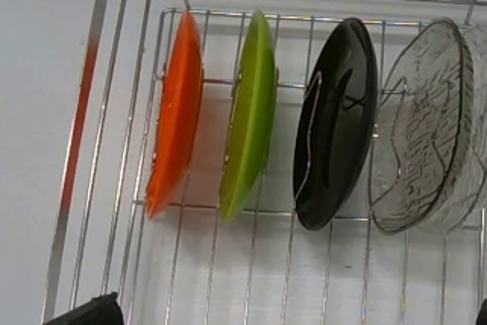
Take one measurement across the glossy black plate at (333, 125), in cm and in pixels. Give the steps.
Real size ≈ 14.4 cm
Edges: (312, 229), (359, 18)
Size in pixels = √((359 - 312)² + (229 - 18)²) = 216 px
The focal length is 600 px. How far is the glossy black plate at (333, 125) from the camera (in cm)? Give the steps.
Depth = focal length × real size / size in pixels = 600 × 14.4 / 216 = 40.0 cm
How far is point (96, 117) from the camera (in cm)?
51.8
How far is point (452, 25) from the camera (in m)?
0.381
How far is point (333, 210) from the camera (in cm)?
39.2
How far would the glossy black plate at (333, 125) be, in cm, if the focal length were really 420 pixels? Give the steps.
Depth = focal length × real size / size in pixels = 420 × 14.4 / 216 = 28.0 cm
